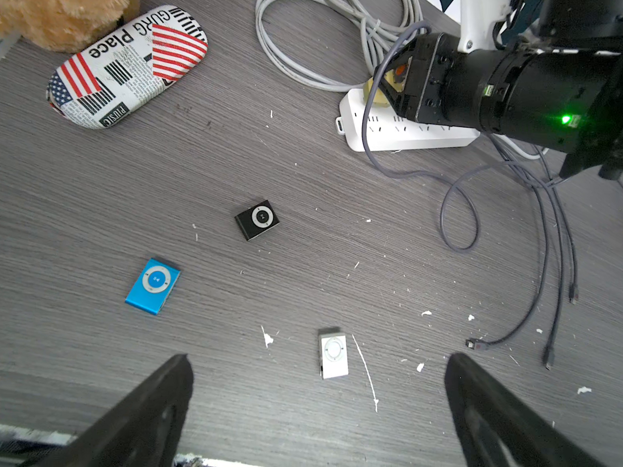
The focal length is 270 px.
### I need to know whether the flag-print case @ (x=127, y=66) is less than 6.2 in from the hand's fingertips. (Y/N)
N.

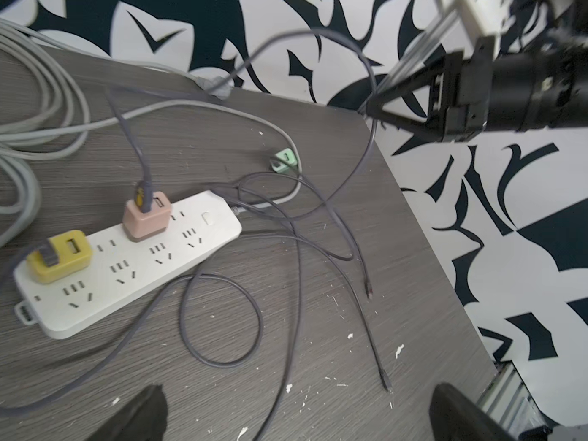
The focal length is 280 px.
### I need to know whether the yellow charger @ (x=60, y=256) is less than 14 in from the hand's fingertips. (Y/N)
Y.

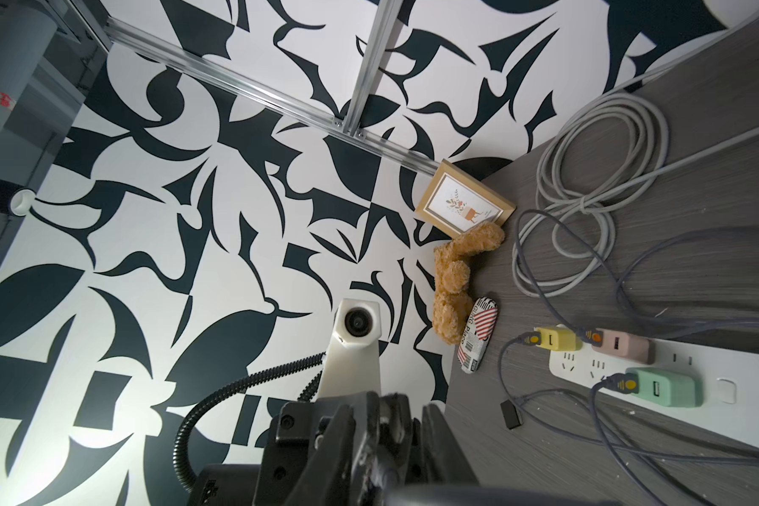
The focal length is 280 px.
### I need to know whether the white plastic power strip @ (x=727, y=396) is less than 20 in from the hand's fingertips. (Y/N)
Y.

